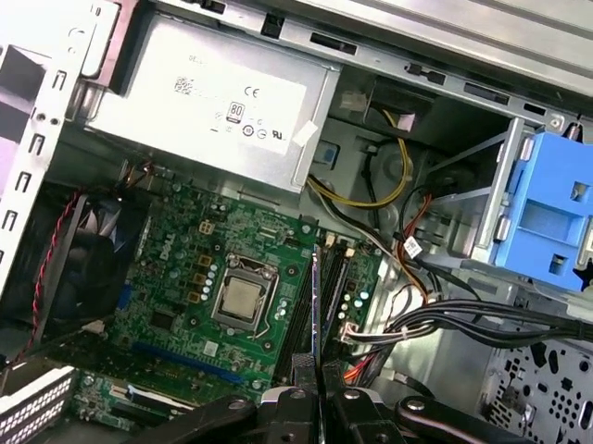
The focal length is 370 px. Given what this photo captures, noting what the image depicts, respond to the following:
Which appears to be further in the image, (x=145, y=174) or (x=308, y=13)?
(x=145, y=174)

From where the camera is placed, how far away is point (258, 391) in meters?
0.349

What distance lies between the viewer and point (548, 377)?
30.4cm

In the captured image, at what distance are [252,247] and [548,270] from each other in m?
0.237

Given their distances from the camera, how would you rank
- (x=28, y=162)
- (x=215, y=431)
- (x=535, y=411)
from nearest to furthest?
(x=215, y=431) → (x=28, y=162) → (x=535, y=411)

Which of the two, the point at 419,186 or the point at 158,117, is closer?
the point at 158,117

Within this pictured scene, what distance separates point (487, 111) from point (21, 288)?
0.289 m

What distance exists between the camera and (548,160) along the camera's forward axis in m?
0.204

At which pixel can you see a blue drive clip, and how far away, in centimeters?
(547, 217), 20.7 centimeters

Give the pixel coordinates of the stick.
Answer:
[315,296]

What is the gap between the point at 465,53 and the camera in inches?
7.78

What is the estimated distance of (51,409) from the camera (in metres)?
0.318

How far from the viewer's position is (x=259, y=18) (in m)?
0.207

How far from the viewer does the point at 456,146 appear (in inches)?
12.41

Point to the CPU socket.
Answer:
(239, 300)

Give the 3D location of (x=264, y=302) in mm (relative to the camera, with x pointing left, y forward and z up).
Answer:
(28, 349, -73)

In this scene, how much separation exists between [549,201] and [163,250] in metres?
0.310

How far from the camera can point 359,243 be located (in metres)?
0.351

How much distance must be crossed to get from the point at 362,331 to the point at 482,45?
26.0 centimetres

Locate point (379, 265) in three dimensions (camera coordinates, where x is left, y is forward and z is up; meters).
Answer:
(-0.082, 0.355, -0.039)
